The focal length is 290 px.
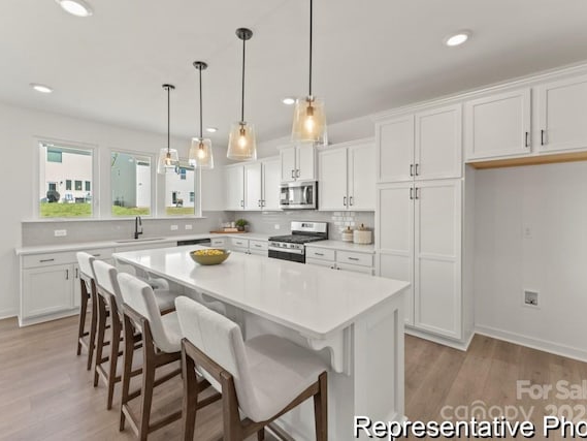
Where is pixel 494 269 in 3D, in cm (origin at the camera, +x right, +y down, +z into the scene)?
(211, 51, 302)

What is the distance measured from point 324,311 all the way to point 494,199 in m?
2.68

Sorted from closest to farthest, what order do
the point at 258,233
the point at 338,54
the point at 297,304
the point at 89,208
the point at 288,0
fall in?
the point at 297,304
the point at 288,0
the point at 338,54
the point at 89,208
the point at 258,233

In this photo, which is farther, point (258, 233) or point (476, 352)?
point (258, 233)

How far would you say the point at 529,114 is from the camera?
235cm

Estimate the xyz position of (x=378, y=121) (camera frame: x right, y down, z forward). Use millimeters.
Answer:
(945, -1107, 3217)

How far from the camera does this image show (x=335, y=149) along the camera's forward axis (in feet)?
12.8

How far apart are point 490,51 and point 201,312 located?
2.84 metres

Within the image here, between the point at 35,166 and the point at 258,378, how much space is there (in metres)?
4.32

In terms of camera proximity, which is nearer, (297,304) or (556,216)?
(297,304)

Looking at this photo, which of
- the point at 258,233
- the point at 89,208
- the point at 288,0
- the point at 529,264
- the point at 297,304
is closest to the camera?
the point at 297,304

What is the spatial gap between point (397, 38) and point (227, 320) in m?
2.30

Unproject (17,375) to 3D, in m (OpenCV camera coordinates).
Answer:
(-2.27, 1.27, 2.36)

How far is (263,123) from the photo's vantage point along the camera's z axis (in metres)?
4.33

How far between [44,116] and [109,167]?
948mm

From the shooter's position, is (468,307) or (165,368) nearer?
(165,368)

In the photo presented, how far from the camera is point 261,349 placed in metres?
1.45

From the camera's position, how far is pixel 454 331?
2745 mm

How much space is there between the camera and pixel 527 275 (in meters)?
2.84

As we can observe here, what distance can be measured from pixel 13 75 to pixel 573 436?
5256 mm

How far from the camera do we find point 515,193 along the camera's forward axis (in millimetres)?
2884

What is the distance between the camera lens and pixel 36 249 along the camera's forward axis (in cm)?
342

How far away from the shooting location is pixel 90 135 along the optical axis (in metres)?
4.13
